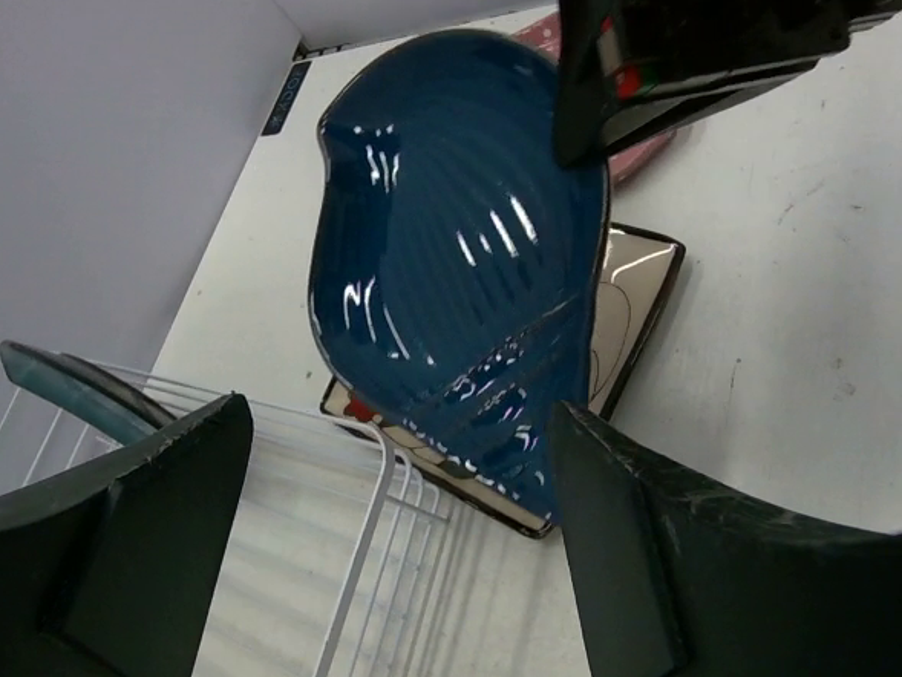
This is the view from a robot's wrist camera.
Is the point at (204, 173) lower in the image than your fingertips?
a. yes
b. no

b

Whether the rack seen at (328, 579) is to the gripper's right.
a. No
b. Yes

a

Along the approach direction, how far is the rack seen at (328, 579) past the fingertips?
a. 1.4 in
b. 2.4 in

b

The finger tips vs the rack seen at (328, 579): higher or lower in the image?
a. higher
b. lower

a

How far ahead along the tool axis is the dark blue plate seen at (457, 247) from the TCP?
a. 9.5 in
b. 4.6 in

b

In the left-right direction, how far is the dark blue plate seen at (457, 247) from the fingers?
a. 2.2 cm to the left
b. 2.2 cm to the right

b

